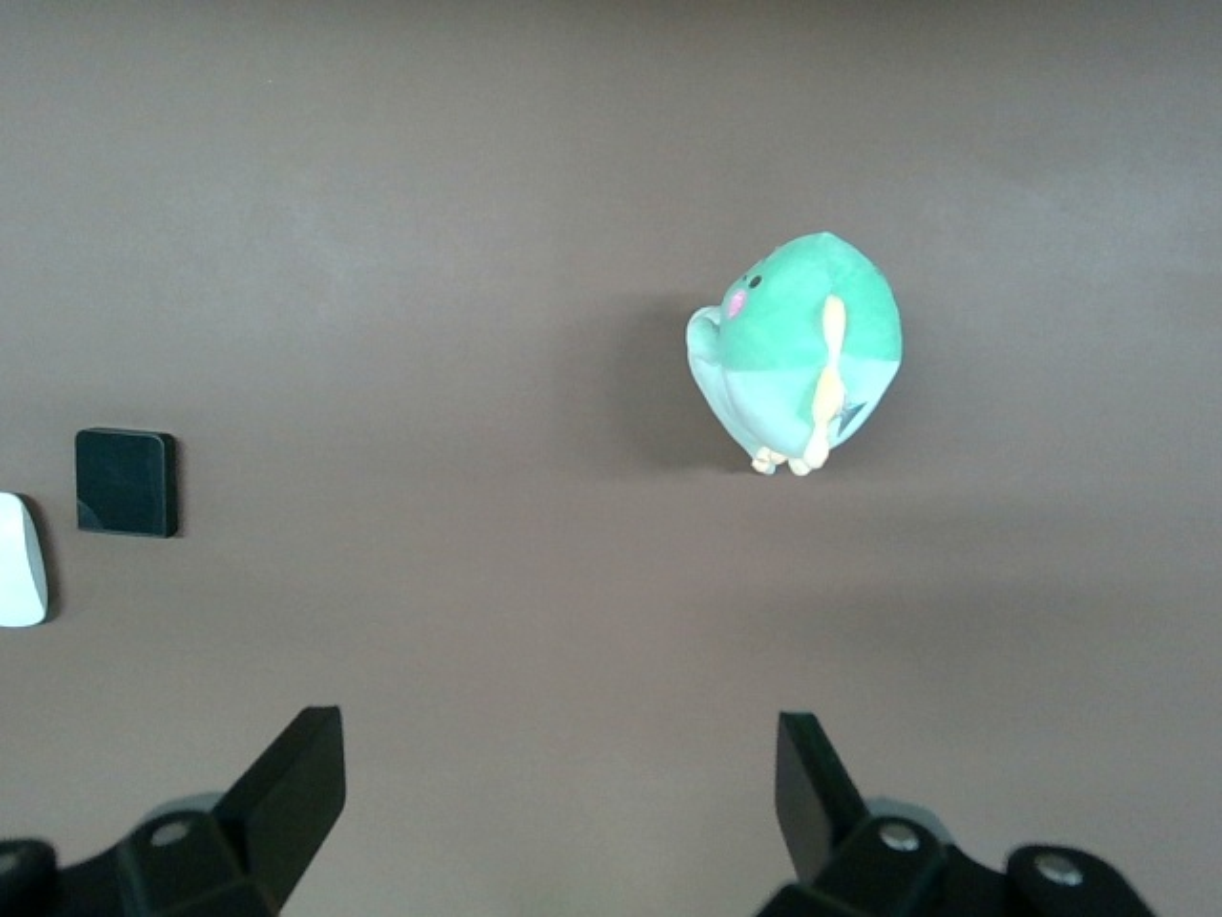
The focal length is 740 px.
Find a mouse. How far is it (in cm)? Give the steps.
Position in the image: (20, 562)
Edges: (24, 499), (24, 627)
Size in the image = 627 - 499 = 128 px
Actual size ~ 10.7 cm
Depth = focal length * actual size / size in the image = 740 * 10.7 / 128 = 61.9 cm
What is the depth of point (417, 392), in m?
0.585
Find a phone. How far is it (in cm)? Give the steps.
Position in the image: (125, 482)
Edges: (75, 483), (178, 483)
Size in the image = 178 - 75 = 103 px
Actual size ~ 8.3 cm
Depth = focal length * actual size / size in the image = 740 * 8.3 / 103 = 59.6 cm
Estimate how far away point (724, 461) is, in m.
0.589
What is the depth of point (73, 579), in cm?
61.3
